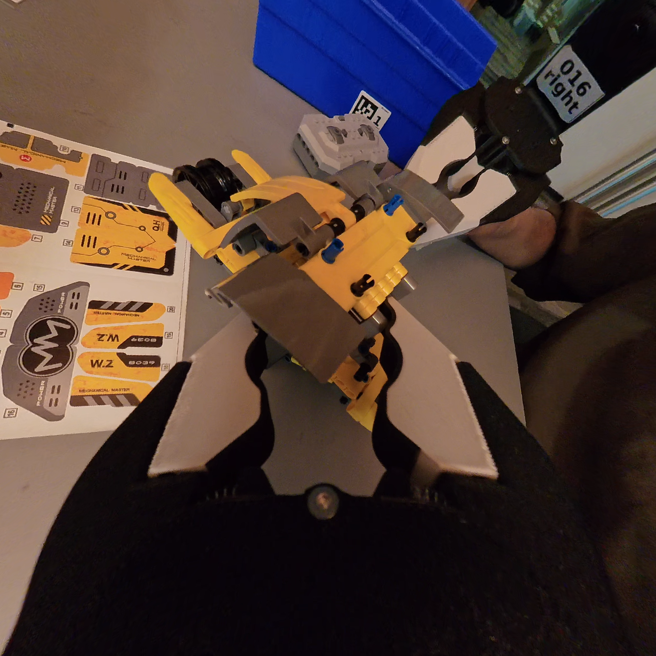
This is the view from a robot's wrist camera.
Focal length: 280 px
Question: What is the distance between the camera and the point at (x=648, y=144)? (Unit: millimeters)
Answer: 2118 mm from the camera.

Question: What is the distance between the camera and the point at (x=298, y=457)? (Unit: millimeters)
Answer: That's 192 mm.

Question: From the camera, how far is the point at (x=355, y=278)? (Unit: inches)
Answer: That's 4.3 in.

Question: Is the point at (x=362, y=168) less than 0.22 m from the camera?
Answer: yes

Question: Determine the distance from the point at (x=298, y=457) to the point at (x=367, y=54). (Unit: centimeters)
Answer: About 36.5 cm apart.

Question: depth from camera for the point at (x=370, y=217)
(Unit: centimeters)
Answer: 12.1 cm from the camera.

